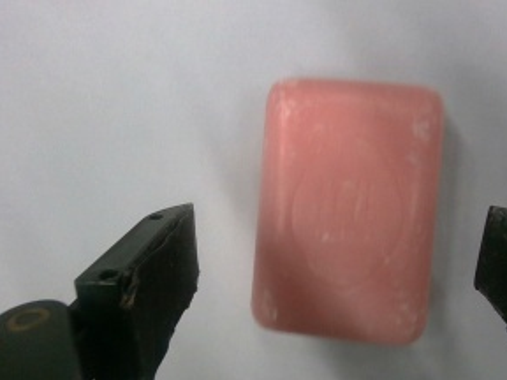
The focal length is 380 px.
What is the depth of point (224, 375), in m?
0.148
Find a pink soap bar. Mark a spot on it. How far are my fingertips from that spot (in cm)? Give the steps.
Where the fingertips would meet: at (328, 233), depth ~ 11.2 cm
Pink soap bar: at (345, 210), depth ~ 11.1 cm
Ahead = object depth - fingertip depth = 11.1 - 11.2 = -0.1 cm
Right of the fingertips ~ 0.5 cm
Down from the fingertips ~ -0.7 cm
Distance = sqrt(ahead**2 + right**2 + down**2) = sqrt((-0.1)**2 + 0.5**2 + (-0.7)**2) = 0.9 cm
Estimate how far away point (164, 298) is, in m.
0.078
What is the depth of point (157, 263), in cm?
7.6
